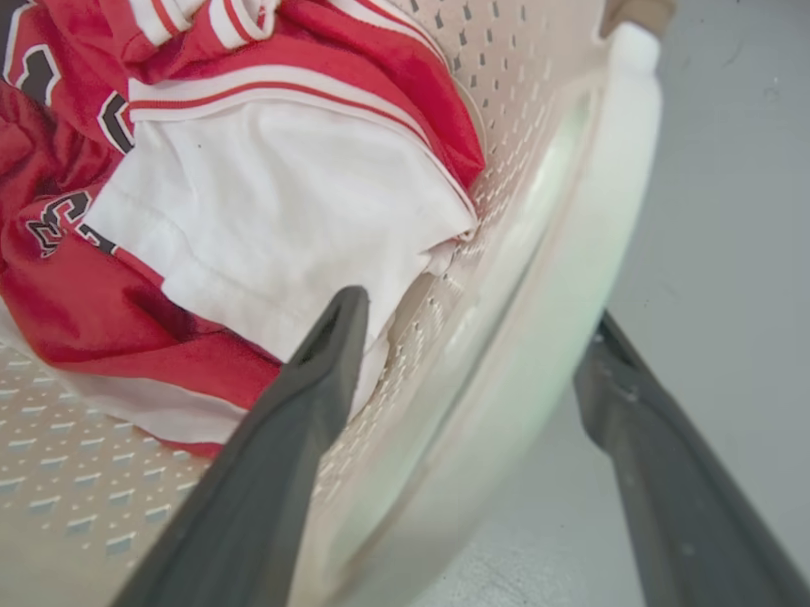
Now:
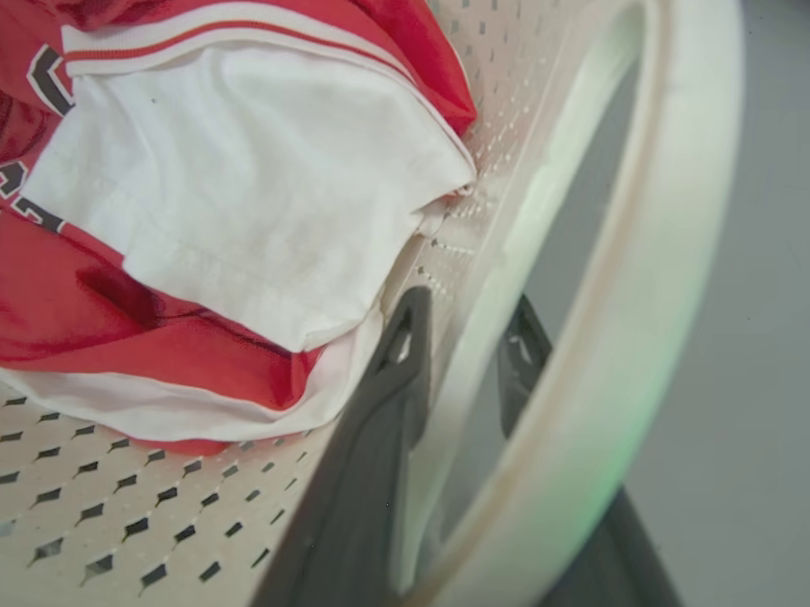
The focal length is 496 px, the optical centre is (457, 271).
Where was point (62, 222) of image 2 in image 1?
[115, 246]
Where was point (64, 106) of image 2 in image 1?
[126, 146]
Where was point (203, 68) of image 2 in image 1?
[243, 120]
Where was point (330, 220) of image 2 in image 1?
[343, 256]
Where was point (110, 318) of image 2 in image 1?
[148, 330]
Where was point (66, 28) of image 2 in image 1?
[132, 80]
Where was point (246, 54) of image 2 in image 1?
[280, 109]
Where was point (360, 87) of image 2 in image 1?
[376, 141]
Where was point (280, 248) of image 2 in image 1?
[297, 279]
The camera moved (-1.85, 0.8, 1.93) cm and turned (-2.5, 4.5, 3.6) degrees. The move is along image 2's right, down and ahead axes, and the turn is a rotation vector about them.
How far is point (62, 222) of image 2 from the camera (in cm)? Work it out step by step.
Match in image 1: (115, 246)
Lens distortion: too large to triangulate
Depth by eye ≈ 17.6 cm
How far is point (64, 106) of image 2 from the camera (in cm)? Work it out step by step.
Match in image 1: (126, 146)
Lens distortion: too large to triangulate
Depth by eye ≈ 19.1 cm
